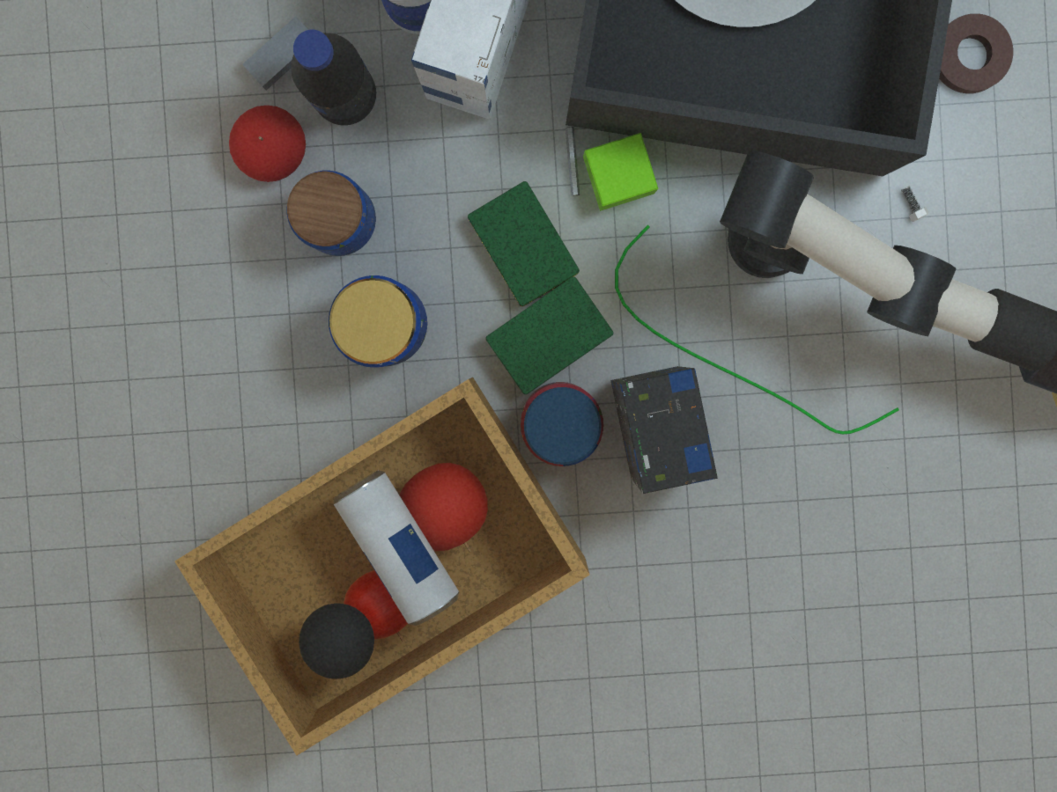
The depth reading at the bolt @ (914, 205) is 155 cm.
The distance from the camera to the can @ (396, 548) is 145 cm.
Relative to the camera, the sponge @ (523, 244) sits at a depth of 153 cm.
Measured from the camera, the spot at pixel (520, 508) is 156 cm away.
